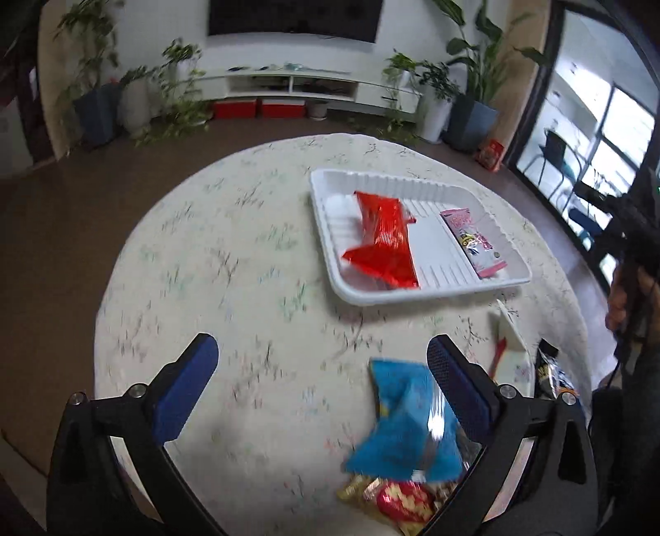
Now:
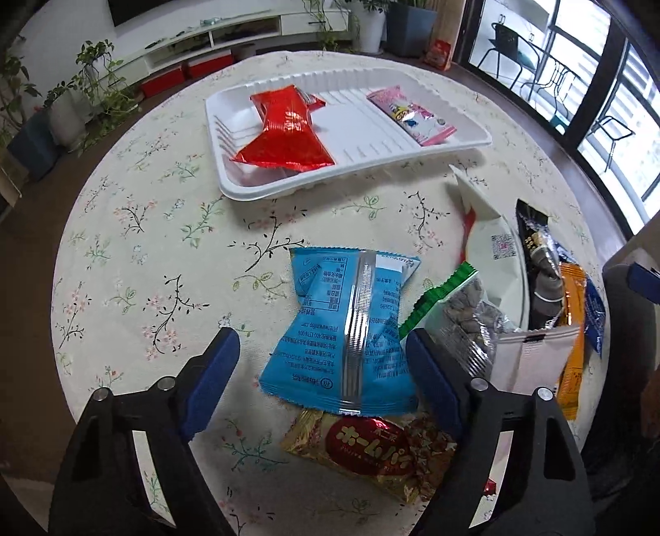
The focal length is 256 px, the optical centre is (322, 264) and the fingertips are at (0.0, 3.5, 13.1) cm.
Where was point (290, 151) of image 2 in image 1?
[390, 266]
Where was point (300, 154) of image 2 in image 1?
[397, 271]
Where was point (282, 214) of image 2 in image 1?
[368, 314]
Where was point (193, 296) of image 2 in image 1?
[282, 364]
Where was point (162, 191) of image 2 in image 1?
[256, 251]
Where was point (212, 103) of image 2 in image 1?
[318, 182]
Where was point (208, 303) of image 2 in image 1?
[296, 374]
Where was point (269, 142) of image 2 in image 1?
[377, 252]
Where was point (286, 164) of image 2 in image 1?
[385, 277]
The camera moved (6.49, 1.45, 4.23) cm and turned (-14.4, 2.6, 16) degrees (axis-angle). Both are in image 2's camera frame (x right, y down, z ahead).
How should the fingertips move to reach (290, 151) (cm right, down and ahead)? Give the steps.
Same point in image 1: (390, 266)
Lens distortion: small
With the camera's turn undone = (390, 266) rotated by (14.4, -2.6, -16) degrees = (369, 183)
Parallax in x = 369 − 290 = 79 px
Pixels from centre = 369 − 322 = 47 px
Depth = (focal length × move right − pixels from centre × move ahead) / parallax = (256 × 6.49 − 47 × 4.23) / 79 = (1661.44 − 198.81) / 79 = 1462.63 / 79 = 18.5 cm
Right of the camera ≈ -2.5 cm
Down from the camera ≈ -8.9 cm
Offset = (right, down, depth) − fingertips = (-2.5, -8.9, 18.5) − (0.0, 3.5, 13.1) = (-2.5, -12.4, 5.4) cm
Would the fingertips close on that exact spot? no
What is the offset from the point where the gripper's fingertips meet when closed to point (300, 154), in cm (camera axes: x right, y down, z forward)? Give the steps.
Same point in image 1: (397, 271)
Lens distortion: small
With the camera's turn undone = (397, 271) rotated by (14.4, -2.6, -16) degrees = (377, 187)
Parallax in x = 377 − 300 = 77 px
Pixels from centre = 377 − 322 = 55 px
Depth = (focal length × move right − pixels from centre × move ahead) / parallax = (256 × 6.49 − 55 × 4.23) / 77 = (1661.44 − 232.65) / 77 = 1428.79 / 77 = 18.6 cm
Right of the camera ≈ -1.6 cm
Down from the camera ≈ -8.6 cm
Offset = (right, down, depth) − fingertips = (-1.6, -8.6, 18.6) − (0.0, 3.5, 13.1) = (-1.6, -12.1, 5.5) cm
Would the fingertips close on that exact spot? no
